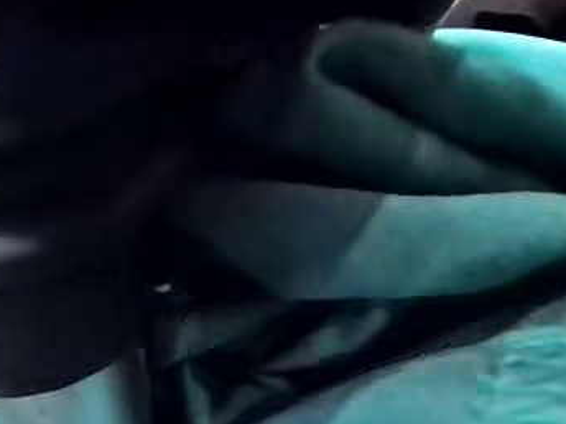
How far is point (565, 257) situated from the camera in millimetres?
69

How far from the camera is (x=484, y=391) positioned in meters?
0.064

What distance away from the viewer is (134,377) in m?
0.063

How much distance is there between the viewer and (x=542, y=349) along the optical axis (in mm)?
67

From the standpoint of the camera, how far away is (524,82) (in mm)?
71

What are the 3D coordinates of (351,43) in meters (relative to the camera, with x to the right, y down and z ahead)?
(0.008, -0.020, 0.065)

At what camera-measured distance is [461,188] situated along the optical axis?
0.073m

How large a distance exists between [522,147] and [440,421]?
1.50 inches

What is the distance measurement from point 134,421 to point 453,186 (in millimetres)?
55

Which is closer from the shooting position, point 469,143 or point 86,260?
point 86,260

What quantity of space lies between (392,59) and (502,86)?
0.58 inches

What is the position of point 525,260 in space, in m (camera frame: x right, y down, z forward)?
(0.030, 0.007, 0.068)

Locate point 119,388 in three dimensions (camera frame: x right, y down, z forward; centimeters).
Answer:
(-2.2, 2.4, 6.2)

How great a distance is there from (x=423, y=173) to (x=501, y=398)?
0.099 ft

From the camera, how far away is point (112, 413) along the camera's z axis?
0.205 feet

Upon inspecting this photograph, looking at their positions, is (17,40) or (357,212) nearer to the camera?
(17,40)

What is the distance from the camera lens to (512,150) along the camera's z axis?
0.244 feet

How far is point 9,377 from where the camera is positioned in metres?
0.057

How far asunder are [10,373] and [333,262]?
0.145ft

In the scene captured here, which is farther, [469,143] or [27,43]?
[469,143]
